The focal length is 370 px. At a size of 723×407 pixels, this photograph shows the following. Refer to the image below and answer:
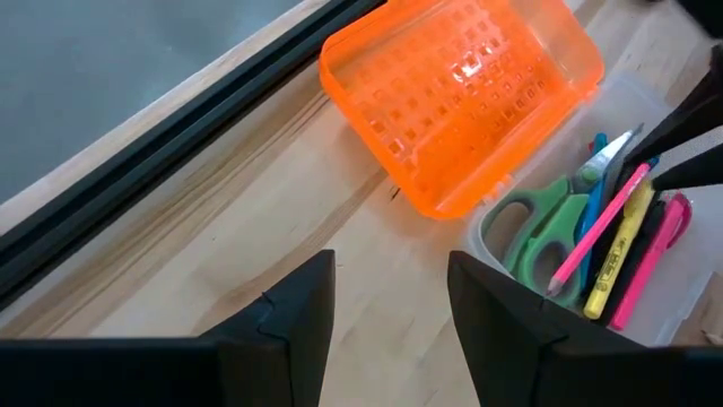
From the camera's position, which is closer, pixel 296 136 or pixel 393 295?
pixel 393 295

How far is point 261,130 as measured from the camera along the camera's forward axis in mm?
238

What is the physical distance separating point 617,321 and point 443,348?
0.393 feet

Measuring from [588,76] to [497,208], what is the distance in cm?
15.1

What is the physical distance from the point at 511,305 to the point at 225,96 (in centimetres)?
20.9

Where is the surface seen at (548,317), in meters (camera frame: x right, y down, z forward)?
(0.034, 0.020, 0.066)

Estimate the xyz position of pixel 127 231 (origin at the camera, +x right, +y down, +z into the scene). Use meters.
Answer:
(-0.130, 0.013, 0.199)

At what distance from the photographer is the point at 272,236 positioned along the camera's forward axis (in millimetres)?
217

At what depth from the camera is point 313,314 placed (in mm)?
77

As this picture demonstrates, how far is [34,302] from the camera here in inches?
7.00

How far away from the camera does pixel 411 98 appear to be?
261 mm

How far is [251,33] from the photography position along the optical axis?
0.250 metres

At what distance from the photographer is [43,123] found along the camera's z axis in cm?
20.8

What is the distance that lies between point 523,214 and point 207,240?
0.206 m

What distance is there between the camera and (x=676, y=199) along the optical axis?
289 millimetres

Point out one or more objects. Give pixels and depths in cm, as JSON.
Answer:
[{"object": "lid", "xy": [452, 92], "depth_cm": 27.3}]

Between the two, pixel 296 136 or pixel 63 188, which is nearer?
pixel 63 188
